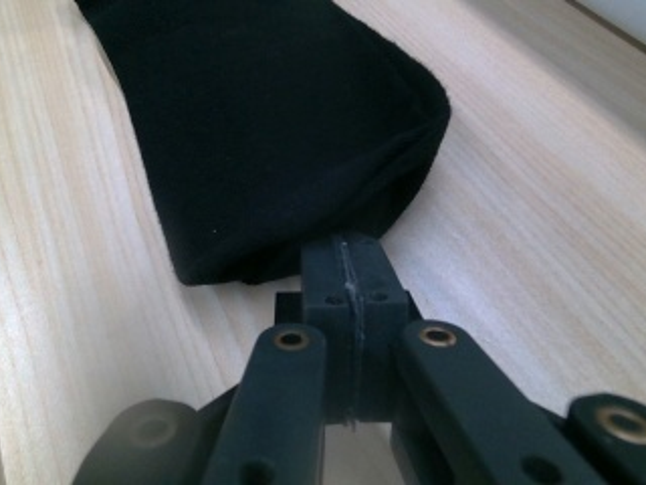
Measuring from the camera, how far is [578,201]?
0.404ft

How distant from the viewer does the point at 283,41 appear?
0.493 ft

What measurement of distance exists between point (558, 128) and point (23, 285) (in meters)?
0.164

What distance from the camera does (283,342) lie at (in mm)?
65

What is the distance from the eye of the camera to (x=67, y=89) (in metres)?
0.159

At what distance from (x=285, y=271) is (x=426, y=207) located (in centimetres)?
4.8

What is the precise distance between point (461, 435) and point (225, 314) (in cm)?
7.7

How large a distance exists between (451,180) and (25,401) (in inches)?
5.03

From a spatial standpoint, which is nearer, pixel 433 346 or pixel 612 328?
pixel 433 346

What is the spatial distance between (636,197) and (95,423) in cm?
15.1

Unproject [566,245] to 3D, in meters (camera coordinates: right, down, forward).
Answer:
(0.063, 0.001, 0.117)

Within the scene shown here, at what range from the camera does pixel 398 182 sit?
0.102m

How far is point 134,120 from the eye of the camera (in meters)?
0.143

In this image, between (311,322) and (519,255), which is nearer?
(311,322)

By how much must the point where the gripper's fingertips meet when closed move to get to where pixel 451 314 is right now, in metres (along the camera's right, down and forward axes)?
(0.029, 0.011, -0.002)

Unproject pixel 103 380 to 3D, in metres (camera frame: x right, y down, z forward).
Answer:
(-0.055, 0.035, 0.107)

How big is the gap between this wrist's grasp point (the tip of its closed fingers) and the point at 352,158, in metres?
0.029

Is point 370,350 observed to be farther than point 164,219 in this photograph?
No

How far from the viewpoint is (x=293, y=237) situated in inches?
3.58

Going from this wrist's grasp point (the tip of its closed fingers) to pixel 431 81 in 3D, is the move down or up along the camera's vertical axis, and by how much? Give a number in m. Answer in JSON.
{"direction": "up", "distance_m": 0.048}

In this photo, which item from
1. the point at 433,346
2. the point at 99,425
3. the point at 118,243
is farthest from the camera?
the point at 118,243

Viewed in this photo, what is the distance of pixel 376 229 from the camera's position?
107 millimetres

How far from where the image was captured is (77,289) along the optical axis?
4.70 inches

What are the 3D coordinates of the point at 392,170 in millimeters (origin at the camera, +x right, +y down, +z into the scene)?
(15, -16, 96)

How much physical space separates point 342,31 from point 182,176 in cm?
7.4

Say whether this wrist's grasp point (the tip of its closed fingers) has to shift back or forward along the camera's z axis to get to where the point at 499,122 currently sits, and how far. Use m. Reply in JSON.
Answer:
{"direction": "forward", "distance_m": 0.025}

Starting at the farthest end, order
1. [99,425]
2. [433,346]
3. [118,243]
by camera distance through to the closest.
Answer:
[118,243], [99,425], [433,346]
